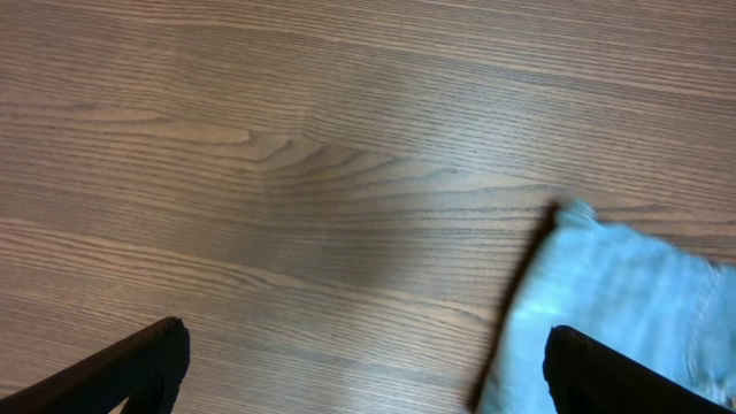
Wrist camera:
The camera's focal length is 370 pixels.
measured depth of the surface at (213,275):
13.7 in
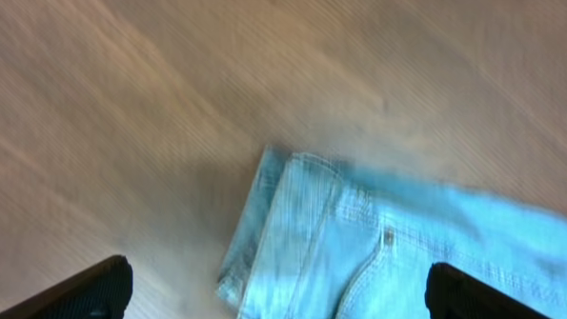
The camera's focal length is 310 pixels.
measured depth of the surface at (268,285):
11.8 in
